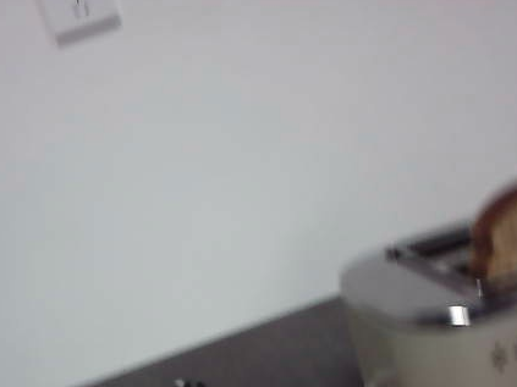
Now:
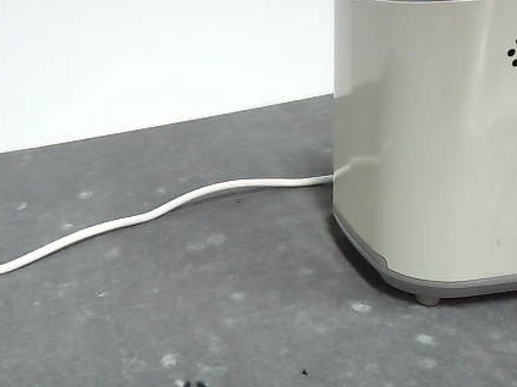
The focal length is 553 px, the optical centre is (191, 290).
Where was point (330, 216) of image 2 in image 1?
out of view
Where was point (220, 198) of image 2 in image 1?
out of view
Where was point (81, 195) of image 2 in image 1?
out of view
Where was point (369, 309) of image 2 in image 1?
out of view
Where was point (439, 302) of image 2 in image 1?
out of view
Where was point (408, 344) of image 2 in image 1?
out of view
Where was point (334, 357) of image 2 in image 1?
out of view
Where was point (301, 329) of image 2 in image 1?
out of view
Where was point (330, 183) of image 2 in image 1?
out of view
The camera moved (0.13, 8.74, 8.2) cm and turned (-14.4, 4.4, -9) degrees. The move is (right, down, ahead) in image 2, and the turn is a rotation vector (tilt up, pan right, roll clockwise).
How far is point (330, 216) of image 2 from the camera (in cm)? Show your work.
Match in image 1: out of view, so can't triangulate
Depth ~ 45.4 cm
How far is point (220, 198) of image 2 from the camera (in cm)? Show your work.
Match in image 1: out of view, so can't triangulate
Depth ~ 51.3 cm
